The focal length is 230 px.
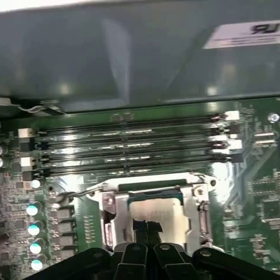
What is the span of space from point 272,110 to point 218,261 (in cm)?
13.4

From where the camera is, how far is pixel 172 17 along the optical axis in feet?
0.193

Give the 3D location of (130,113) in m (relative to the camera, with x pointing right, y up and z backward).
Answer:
(-0.007, 0.020, -0.180)

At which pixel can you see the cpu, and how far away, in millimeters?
(159, 209), 172 millimeters

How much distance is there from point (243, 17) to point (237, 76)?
6.3cm

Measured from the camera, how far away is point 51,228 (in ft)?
0.580

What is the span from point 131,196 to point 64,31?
13.4 cm

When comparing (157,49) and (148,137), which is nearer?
(157,49)

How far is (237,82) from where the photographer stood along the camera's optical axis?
0.446ft

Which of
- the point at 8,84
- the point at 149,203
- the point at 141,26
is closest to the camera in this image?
the point at 141,26

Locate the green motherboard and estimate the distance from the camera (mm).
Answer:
(273,192), 185 mm

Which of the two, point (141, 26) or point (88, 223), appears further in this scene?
point (88, 223)

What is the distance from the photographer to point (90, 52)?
7.8 centimetres

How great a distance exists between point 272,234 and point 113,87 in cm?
16.9

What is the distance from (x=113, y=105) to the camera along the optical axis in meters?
0.172

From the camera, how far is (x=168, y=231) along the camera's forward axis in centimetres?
17.3

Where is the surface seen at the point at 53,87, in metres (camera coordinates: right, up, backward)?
(-0.044, 0.027, -0.117)

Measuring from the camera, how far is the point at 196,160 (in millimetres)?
181

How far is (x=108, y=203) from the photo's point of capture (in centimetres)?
17.5
